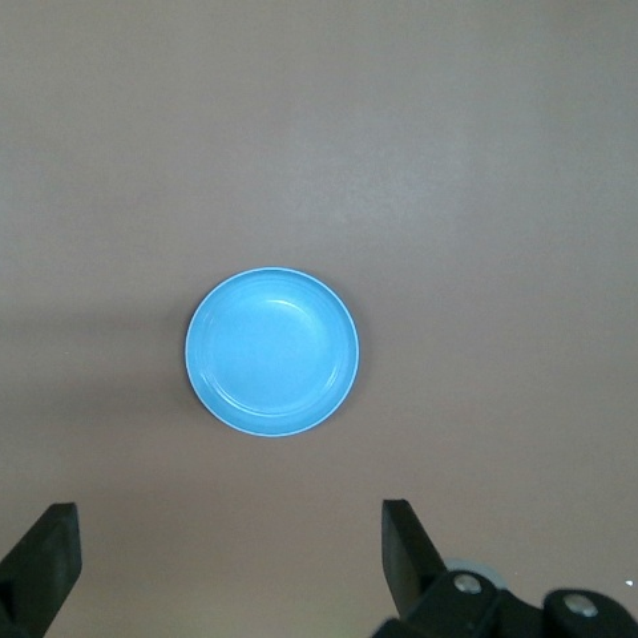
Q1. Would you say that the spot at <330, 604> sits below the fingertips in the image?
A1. Yes.

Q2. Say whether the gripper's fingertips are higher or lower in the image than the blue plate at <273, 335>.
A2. Lower.

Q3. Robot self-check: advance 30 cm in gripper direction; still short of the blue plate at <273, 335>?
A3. Yes.

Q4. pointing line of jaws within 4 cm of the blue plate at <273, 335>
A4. Yes.

